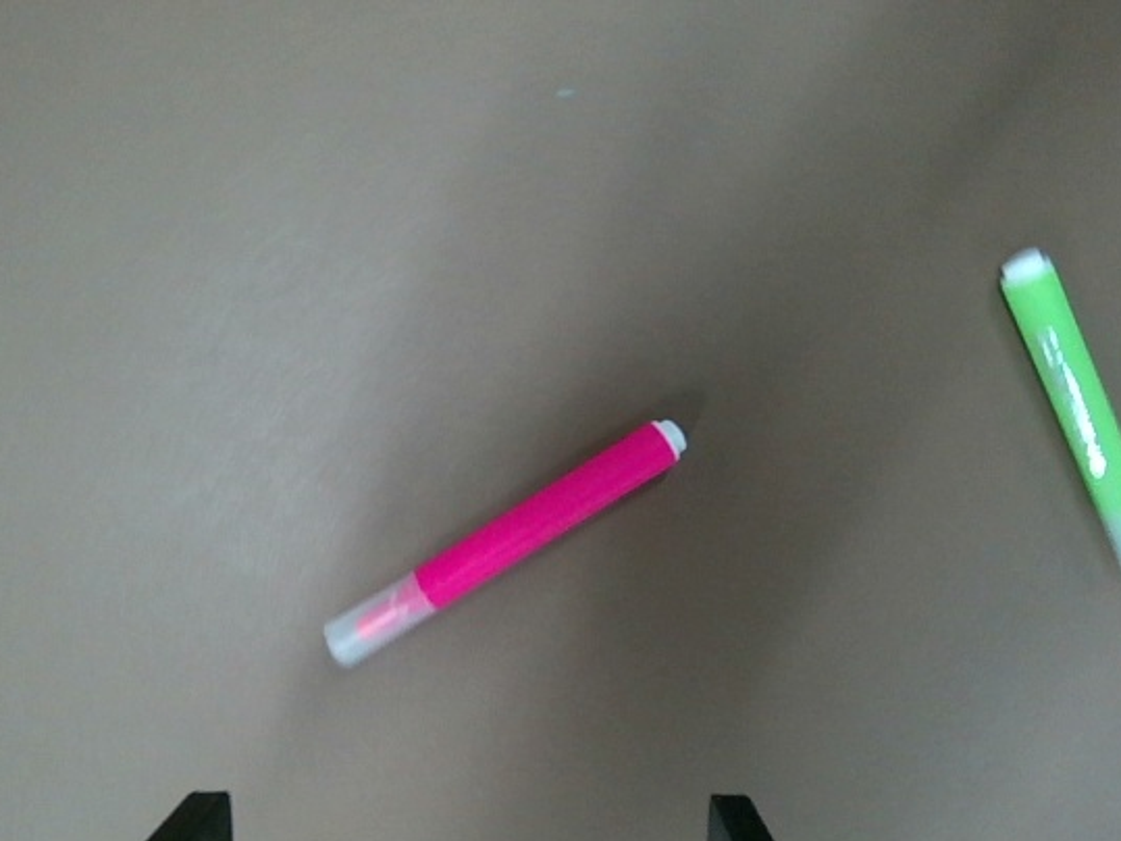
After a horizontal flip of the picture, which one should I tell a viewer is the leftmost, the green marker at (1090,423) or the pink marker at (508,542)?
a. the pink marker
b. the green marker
b
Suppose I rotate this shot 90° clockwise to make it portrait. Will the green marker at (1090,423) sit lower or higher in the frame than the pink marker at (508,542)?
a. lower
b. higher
a
